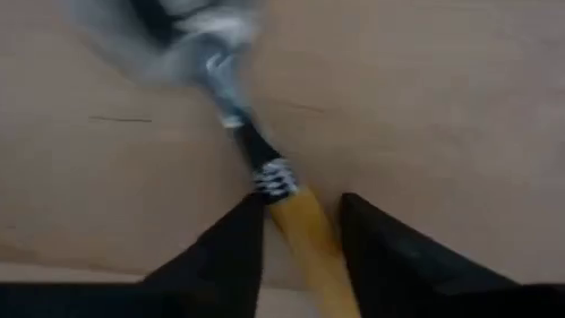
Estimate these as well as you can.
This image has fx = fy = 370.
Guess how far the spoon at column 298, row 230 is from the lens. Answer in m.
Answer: about 0.105 m
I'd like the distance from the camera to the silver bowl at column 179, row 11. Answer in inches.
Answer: about 3.5 in
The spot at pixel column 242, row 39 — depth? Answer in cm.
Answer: about 9.4 cm
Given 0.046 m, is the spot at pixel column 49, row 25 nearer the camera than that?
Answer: no
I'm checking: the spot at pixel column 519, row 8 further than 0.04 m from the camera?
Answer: yes
